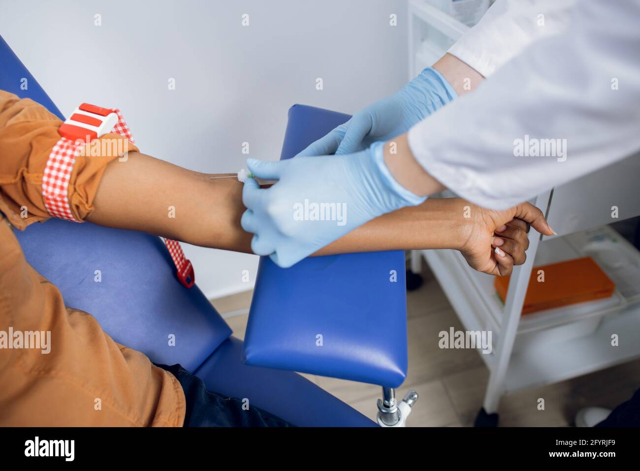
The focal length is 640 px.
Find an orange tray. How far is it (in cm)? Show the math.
Pixel: (561, 285)
Opposite edges: (498, 294), (610, 279)
Span in pixels = √((610 − 498)² + (294 − 279)²) = 113 px
Actual span ≈ 15.3 cm
Depth = focal length × actual span / span in pixels = 640 × 15.3 / 113 = 86.7 cm
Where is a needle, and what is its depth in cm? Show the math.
Pixel: (243, 178)
Opposite edges: (209, 177), (277, 181)
Span in pixels = √((277 − 209)² + (181 − 177)²) = 68 px
Actual span ≈ 6.9 cm
Depth = focal length × actual span / span in pixels = 640 × 6.9 / 68 = 64.9 cm
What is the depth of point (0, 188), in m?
0.57
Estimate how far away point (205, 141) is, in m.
0.96
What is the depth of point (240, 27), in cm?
86.6
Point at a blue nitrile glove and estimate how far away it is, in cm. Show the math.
Pixel: (317, 201)
Opposite edges: (241, 223), (394, 179)
Span in pixels = √((394 − 241)² + (223 − 179)²) = 159 px
Actual span ≈ 14.4 cm
Depth = focal length × actual span / span in pixels = 640 × 14.4 / 159 = 58.0 cm
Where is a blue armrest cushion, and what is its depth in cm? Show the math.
Pixel: (331, 299)
Opposite edges: (298, 105), (342, 378)
Span in pixels = √((342 − 298)² + (378 − 105)²) = 277 px
Actual span ≈ 25.0 cm
Depth = focal length × actual span / span in pixels = 640 × 25.0 / 277 = 57.8 cm
